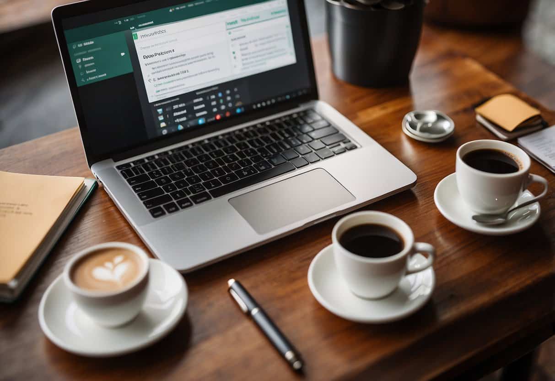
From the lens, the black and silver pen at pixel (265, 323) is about 81 cm away.
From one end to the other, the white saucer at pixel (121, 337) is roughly 14 cm.
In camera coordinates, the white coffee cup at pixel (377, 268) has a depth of 78 cm.
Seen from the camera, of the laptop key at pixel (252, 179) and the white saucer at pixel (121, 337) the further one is the laptop key.
